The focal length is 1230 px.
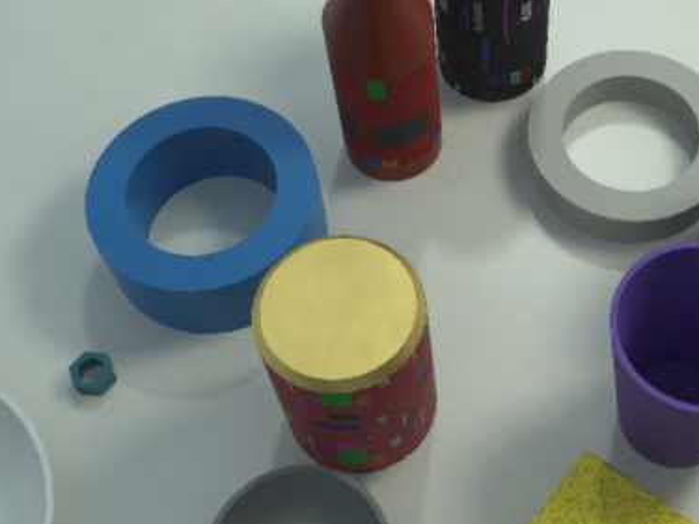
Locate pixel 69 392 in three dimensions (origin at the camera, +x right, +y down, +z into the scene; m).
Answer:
(-0.138, 0.065, 0.642)

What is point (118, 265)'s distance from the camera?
24.34 inches

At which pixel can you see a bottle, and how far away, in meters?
(383, 58), 0.586 meters

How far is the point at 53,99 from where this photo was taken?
73.1 centimetres

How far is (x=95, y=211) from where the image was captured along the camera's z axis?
0.634 meters

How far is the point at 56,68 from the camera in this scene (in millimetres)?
742

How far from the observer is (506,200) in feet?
2.193

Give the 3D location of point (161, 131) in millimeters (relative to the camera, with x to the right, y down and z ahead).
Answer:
(-96, -68, 654)

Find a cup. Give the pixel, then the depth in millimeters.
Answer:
[698,347], 591 millimeters

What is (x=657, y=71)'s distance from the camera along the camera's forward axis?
67.0cm

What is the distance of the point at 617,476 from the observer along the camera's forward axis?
21.64 inches

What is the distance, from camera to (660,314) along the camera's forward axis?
0.569 m
